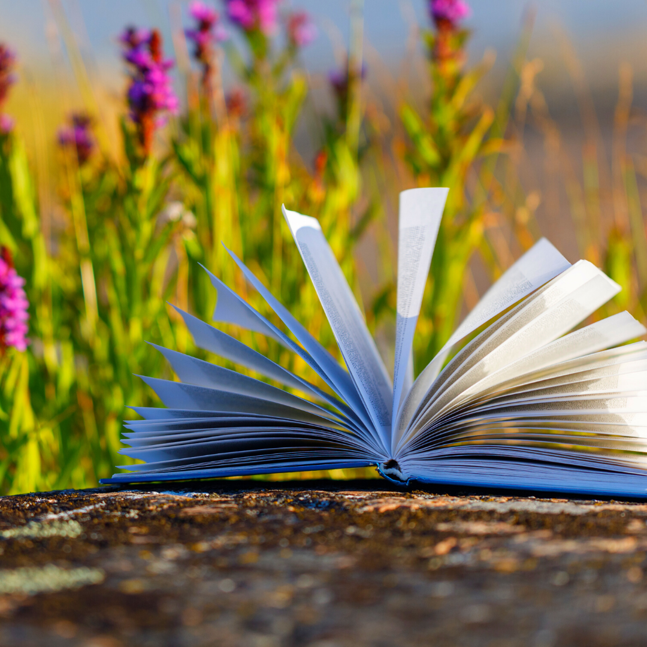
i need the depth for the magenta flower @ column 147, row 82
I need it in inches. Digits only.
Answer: 25.4
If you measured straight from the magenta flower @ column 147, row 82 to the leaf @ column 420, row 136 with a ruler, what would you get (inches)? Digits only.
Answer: 8.9
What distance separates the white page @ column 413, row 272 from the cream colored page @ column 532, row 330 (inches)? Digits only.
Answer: 2.5
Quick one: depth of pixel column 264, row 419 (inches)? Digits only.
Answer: 18.1
